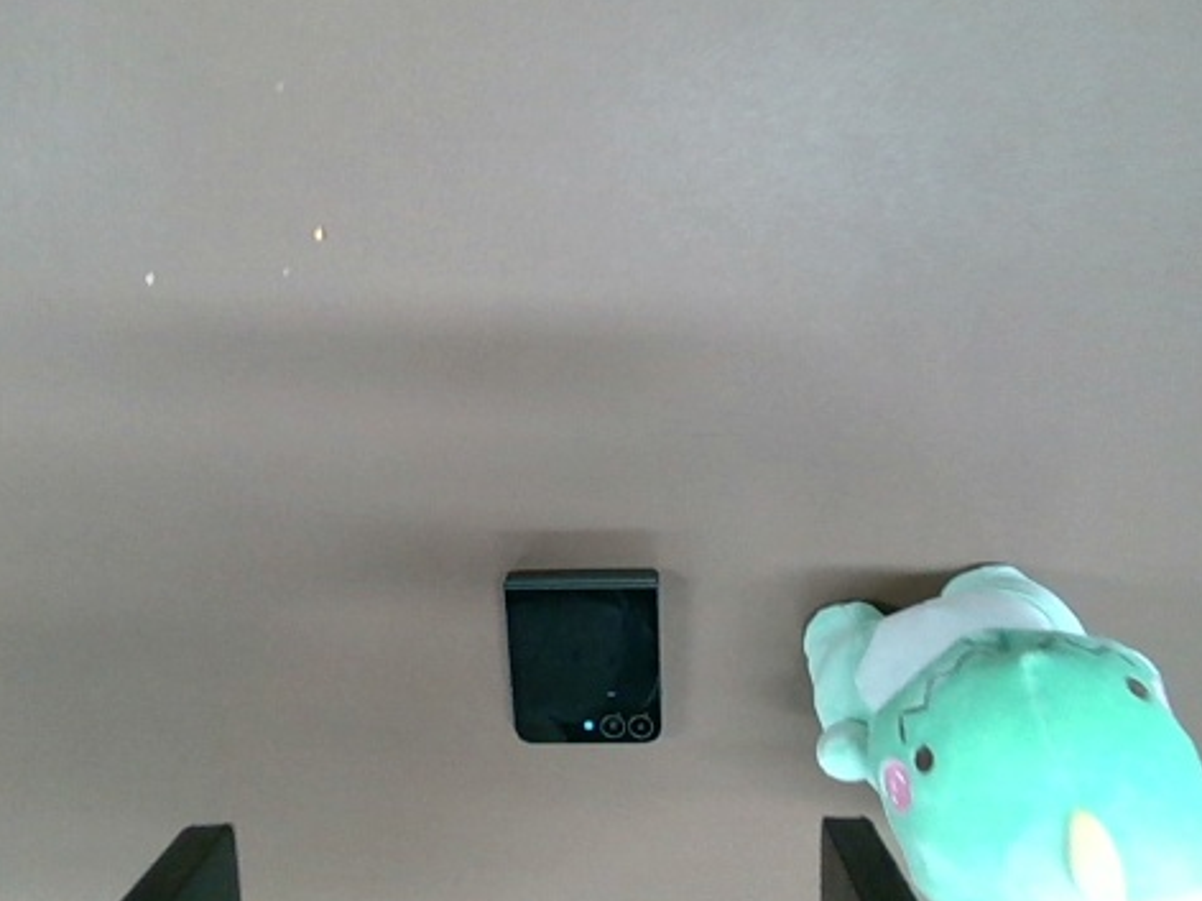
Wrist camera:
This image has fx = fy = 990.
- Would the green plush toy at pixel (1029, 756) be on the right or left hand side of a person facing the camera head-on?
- Left
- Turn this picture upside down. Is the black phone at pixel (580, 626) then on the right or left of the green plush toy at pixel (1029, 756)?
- Right
